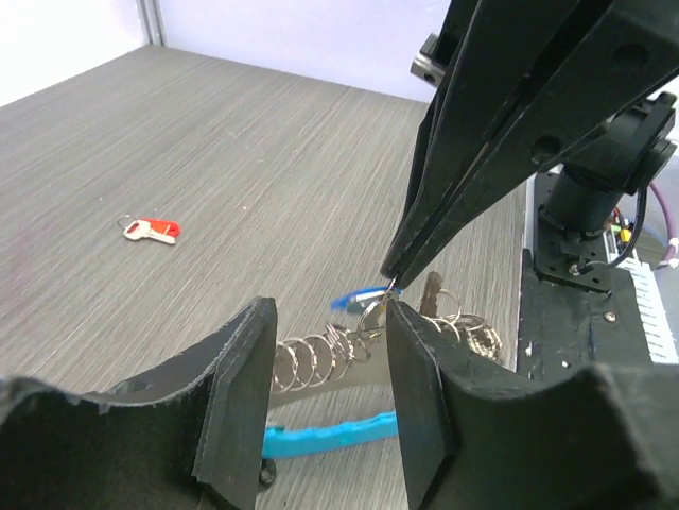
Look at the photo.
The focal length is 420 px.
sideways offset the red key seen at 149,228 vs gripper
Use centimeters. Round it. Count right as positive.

-18

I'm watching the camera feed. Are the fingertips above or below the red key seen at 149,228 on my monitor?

below

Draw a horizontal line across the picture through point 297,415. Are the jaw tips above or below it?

above

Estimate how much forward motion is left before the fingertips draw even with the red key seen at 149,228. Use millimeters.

199

